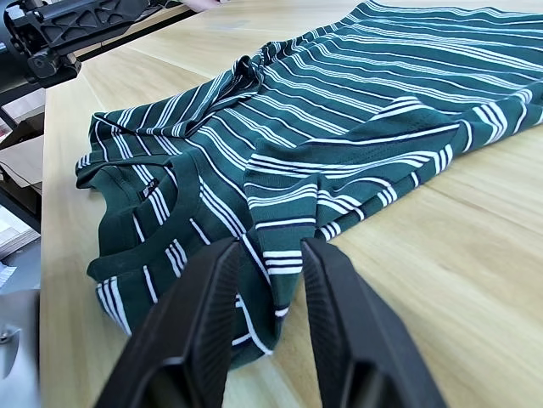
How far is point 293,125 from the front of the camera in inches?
8.37

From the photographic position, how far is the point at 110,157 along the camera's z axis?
251mm

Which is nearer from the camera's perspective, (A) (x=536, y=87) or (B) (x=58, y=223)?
(A) (x=536, y=87)

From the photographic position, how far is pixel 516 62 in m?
0.189

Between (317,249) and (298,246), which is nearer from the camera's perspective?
(317,249)

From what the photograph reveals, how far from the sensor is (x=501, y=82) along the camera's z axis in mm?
179

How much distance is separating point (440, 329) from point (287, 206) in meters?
0.085

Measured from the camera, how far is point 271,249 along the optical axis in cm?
12.4

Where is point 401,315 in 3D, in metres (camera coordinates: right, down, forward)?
(0.053, 0.039, 0.105)

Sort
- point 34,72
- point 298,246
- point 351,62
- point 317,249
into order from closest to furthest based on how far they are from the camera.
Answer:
point 317,249, point 298,246, point 34,72, point 351,62

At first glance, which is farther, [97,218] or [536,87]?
[97,218]

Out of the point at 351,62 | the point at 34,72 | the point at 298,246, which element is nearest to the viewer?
the point at 298,246

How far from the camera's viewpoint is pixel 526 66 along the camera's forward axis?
0.182 meters

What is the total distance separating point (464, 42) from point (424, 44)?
33 mm

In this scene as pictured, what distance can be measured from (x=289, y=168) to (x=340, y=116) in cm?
7.4

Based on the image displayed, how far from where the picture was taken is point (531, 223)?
0.113 metres

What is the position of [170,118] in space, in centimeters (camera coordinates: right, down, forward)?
(-10.8, -10.7, 27.3)

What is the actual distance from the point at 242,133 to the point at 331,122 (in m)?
0.076

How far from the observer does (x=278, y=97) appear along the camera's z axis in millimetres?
257

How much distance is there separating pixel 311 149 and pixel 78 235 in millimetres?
192

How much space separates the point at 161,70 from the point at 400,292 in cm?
53.0

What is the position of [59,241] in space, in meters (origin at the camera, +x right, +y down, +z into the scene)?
(-0.169, 0.017, 0.205)

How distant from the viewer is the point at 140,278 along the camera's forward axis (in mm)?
141
